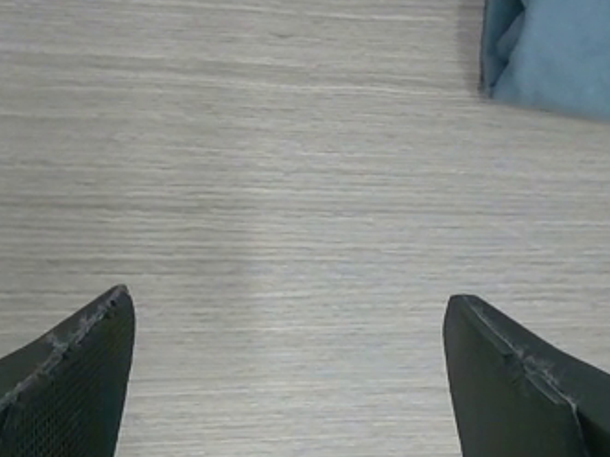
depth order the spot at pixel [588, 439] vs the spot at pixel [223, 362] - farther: the spot at pixel [223, 362]
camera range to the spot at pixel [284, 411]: 35.0cm
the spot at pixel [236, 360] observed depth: 34.5cm
